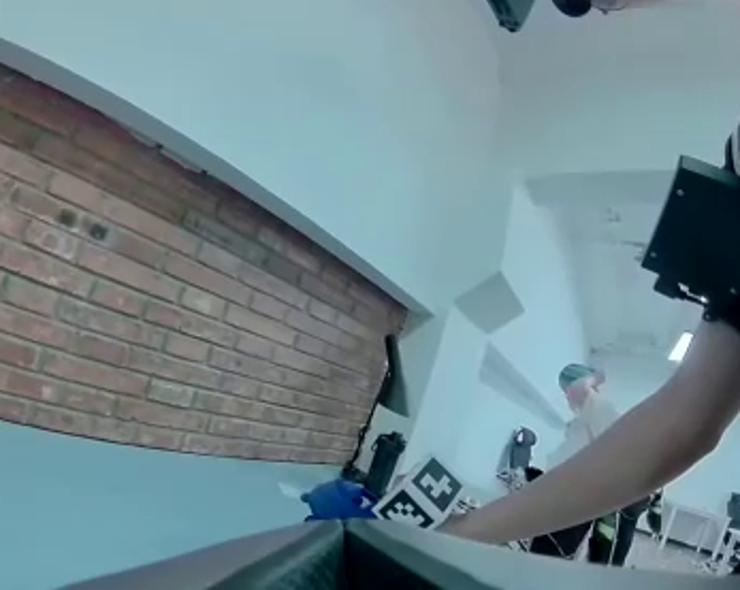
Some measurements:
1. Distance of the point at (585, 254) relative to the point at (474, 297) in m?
2.22 m
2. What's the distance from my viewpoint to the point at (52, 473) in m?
0.33 m
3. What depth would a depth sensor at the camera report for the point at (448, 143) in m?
1.26 m
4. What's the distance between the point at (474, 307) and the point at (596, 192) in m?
0.75 m
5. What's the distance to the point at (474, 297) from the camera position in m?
1.24 m
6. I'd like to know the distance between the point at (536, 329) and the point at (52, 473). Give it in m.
2.41 m
